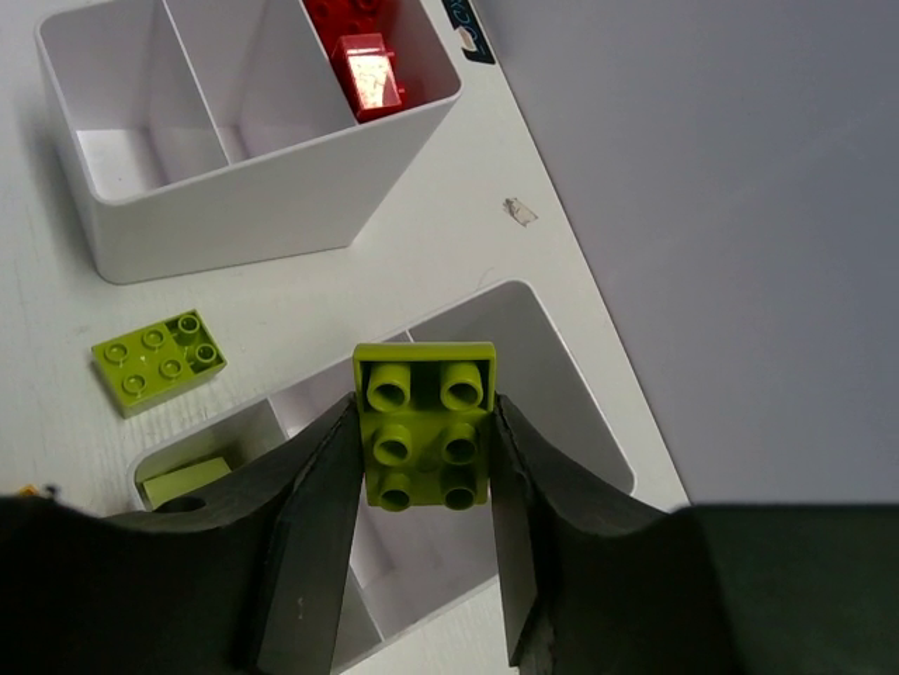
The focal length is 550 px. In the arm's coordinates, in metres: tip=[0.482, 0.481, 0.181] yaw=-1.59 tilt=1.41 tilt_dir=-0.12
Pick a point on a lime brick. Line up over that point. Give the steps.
Lime brick: pixel (426, 419)
Where the gripper would land: (426, 407)
Offset right in the picture ≈ -0.007 m
Offset up in the picture ≈ -0.008 m
Picture right, in the arm's axes = (cos(yaw), sin(yaw)) = (cos(-1.59), sin(-1.59)) = (-0.019, -1.000)
Picture up, in the arm's axes = (-sin(yaw), cos(yaw)) = (1.000, -0.019)
Move = offset right × picture right + offset up × picture up = -0.007 × (-0.019, -1.000) + (-0.008) × (1.000, -0.019) = (-0.008, 0.007) m
Goal = tip + move = (0.482, 0.481) + (-0.008, 0.007) = (0.474, 0.488) m
Distance to move = √((-0.008)² + 0.007²) = 0.011 m
Lined up already (within 0.02 m)? 0.011 < 0.02, so yes
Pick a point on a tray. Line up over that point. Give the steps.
Tray: pixel (562, 401)
Where the gripper would land: (426, 407)
Offset right in the picture ≈ 0.076 m
Offset up in the picture ≈ 0.028 m
Picture right, in the arm's axes = (cos(yaw), sin(yaw)) = (cos(-1.59), sin(-1.59)) = (-0.019, -1.000)
Picture up, in the arm's axes = (-sin(yaw), cos(yaw)) = (1.000, -0.019)
Move = offset right × picture right + offset up × picture up = 0.076 × (-0.019, -1.000) + 0.028 × (1.000, -0.019) = (0.027, -0.077) m
Goal = tip + move = (0.482, 0.481) + (0.027, -0.077) = (0.509, 0.404) m
Distance to move = √(0.027² + (-0.077)²) = 0.082 m
Lined up already (within 0.02 m)? 0.082 ≥ 0.02, so no
